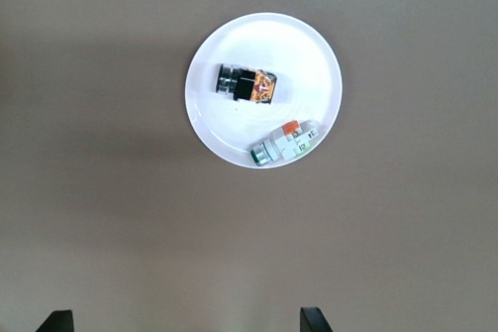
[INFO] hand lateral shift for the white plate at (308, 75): Right by 0.13 m.
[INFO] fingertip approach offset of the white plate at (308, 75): 0.31 m.
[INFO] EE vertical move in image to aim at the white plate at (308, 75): Up.
